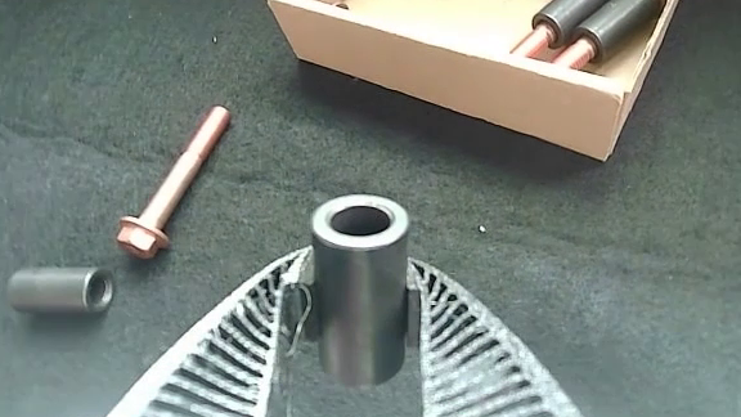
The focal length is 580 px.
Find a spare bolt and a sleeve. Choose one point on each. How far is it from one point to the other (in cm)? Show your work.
Spare bolt: at (175, 180), depth ≈ 25.5 cm
Sleeve: at (362, 310), depth ≈ 11.4 cm
Offset across the image ≈ 8.7 cm
Depth offset = 25.5 - 11.4 = 14.1 cm
Distance = √(offset across the image² + depth offset²) = √(8.7² + 14.1²) = 16.6 cm
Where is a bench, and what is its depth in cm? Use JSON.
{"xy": [94, 7], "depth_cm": 35.5}
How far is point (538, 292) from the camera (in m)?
0.211
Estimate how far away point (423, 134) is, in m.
0.260
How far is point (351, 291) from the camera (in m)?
0.112
